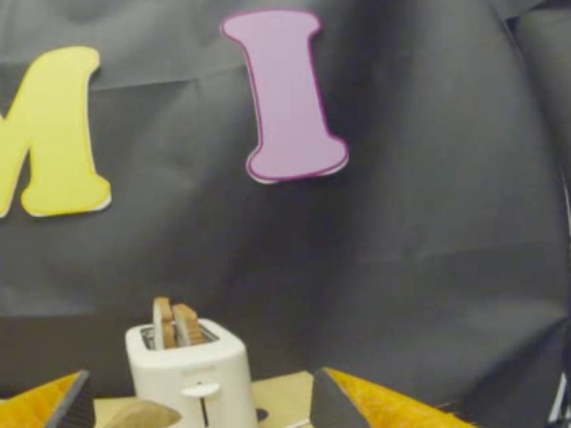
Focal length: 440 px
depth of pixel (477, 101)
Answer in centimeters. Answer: 65.0 cm.
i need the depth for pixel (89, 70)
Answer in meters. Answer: Estimated at 0.630 m.
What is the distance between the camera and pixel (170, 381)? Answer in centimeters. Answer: Looks like 38.4 cm.
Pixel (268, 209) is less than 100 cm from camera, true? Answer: Yep.
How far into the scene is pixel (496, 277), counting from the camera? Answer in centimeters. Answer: 63.1 cm, roughly.
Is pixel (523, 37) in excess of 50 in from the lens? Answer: Nope.
